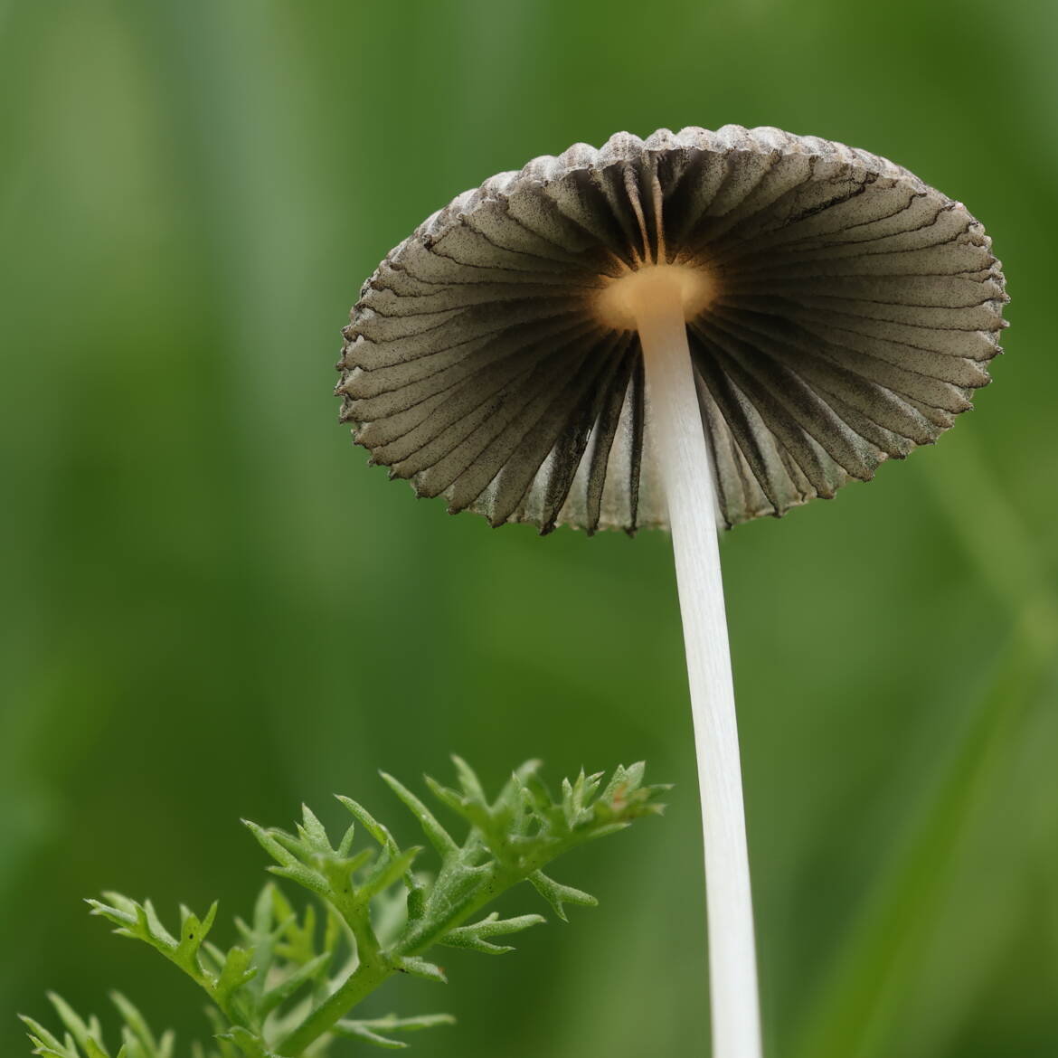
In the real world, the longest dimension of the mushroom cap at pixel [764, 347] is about 2.0cm.
